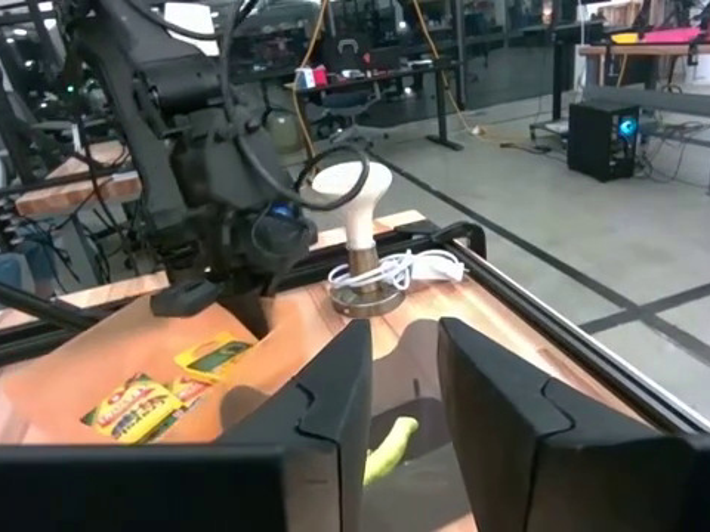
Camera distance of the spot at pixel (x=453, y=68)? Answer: 4504 mm
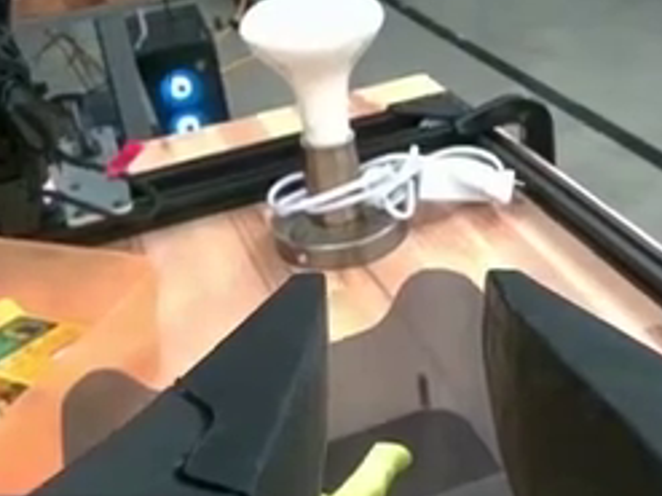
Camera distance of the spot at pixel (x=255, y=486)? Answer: 61 mm
